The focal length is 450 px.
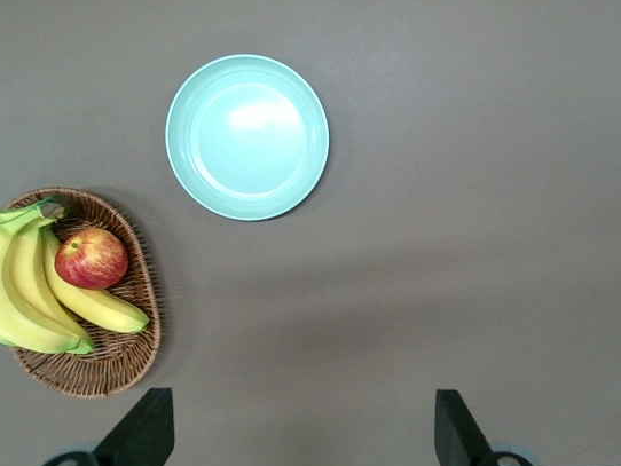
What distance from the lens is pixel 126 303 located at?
578 mm

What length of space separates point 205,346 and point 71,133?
32.6 cm

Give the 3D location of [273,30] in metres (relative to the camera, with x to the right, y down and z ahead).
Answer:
(-0.045, -0.247, 0.540)

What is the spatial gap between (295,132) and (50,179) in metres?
0.324

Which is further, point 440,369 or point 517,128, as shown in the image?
point 440,369

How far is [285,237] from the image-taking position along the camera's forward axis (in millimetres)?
580

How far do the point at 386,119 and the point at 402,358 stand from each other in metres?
0.316

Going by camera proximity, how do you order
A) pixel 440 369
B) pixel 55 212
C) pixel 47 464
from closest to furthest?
pixel 47 464 → pixel 55 212 → pixel 440 369

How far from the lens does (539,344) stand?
0.579 meters

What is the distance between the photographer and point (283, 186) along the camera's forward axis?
56.2 cm

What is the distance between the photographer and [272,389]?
2.016 ft

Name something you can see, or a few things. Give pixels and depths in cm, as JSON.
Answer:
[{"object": "plate", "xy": [248, 136], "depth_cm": 55.7}, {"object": "basket", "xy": [135, 341], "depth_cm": 60.4}]

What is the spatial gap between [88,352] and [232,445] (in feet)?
0.774

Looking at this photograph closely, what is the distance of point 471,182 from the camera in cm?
55.2

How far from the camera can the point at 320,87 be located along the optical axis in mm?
547

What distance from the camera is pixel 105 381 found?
1.982ft

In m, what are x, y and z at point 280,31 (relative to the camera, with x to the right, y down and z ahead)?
(-0.037, -0.246, 0.540)

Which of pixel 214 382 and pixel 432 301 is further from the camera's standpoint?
pixel 214 382
